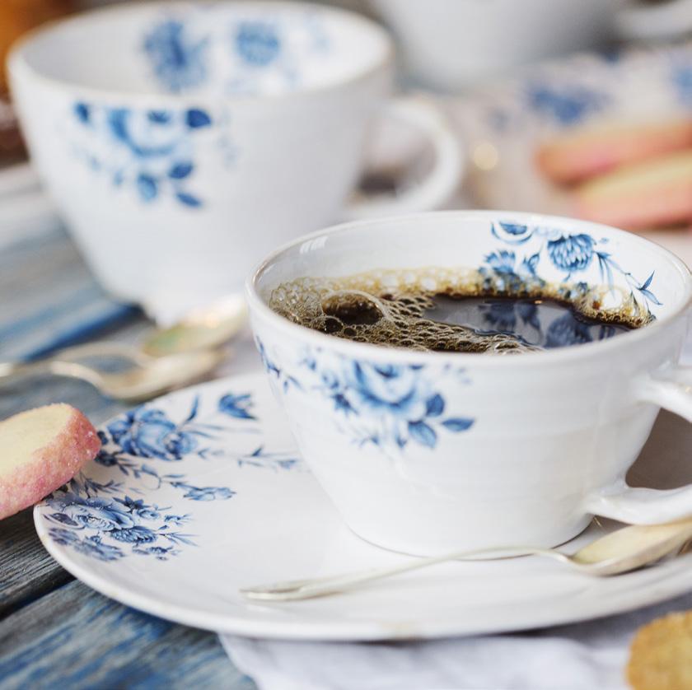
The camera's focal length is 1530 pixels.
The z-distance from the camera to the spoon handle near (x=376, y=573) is 28.1cm.
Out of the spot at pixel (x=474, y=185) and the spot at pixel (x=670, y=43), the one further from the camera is the spot at pixel (x=670, y=43).
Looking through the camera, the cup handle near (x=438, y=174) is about 47.6cm away.
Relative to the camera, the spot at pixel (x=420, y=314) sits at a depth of 32.4cm.
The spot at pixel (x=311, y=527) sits 30.6cm from the camera.
